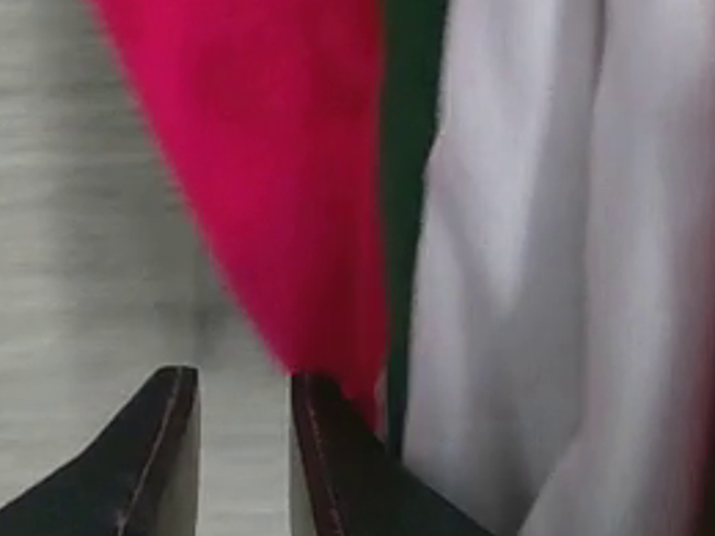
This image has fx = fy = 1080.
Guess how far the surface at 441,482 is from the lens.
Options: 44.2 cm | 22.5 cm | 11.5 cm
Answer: 11.5 cm
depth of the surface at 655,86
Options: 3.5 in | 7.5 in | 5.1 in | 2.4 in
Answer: 3.5 in
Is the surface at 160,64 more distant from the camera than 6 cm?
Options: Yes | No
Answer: Yes
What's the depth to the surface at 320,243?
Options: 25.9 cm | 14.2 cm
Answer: 14.2 cm
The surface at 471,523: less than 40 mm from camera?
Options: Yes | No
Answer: No
